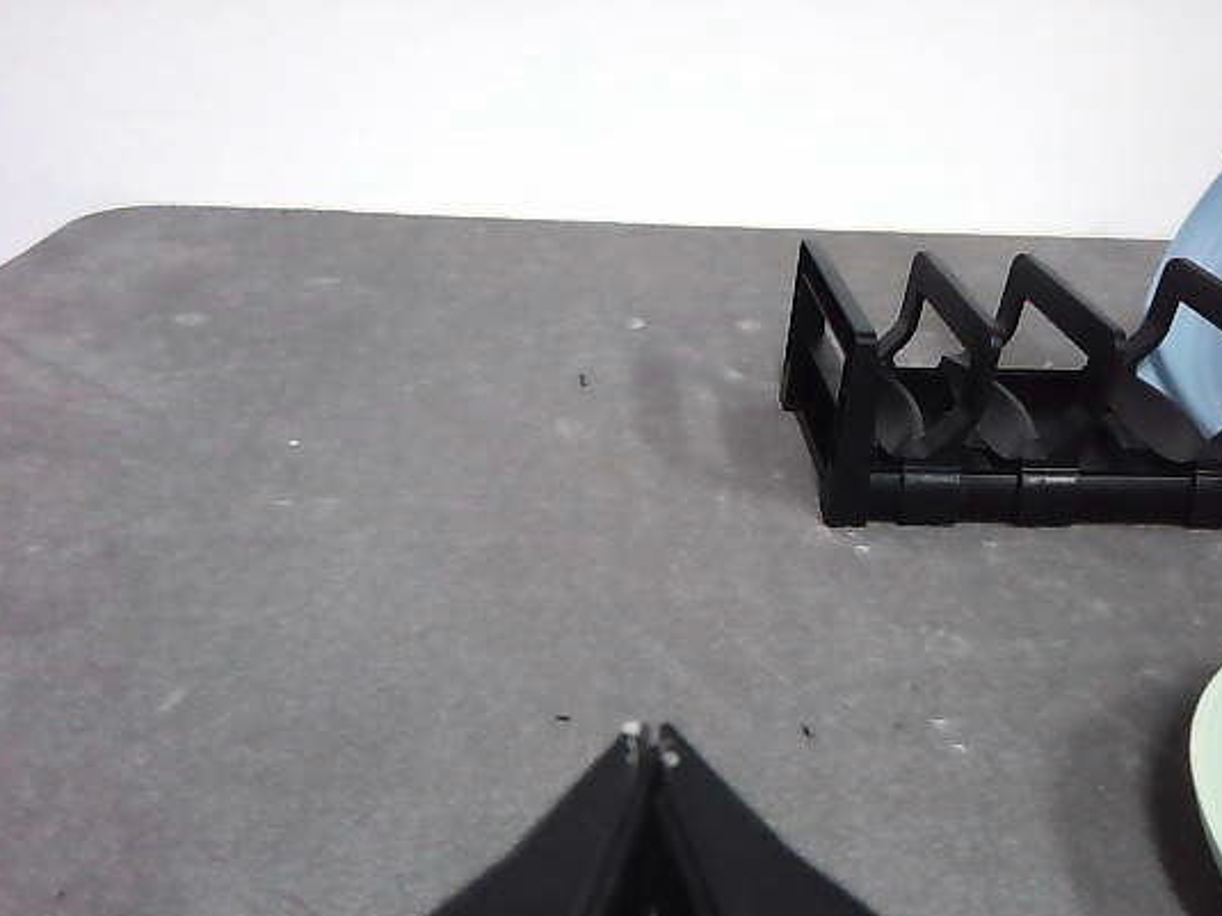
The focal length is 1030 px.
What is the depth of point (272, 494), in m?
0.40
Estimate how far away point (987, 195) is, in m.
0.75
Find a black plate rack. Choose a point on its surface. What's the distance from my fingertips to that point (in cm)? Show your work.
Where the fingertips would meet: at (649, 759), depth ≈ 13.3 cm
Black plate rack: at (1122, 467), depth ≈ 42.6 cm
Ahead = object depth − fingertip depth = 42.6 − 13.3 = 29.3 cm
Right of the fingertips ≈ 19.3 cm
Down from the fingertips ≈ -6.1 cm
Straight-line distance = √(ahead² + right² + down²) = √(29.3² + 19.3² + (-6.1)²) = 35.6 cm
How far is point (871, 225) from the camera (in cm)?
75.8
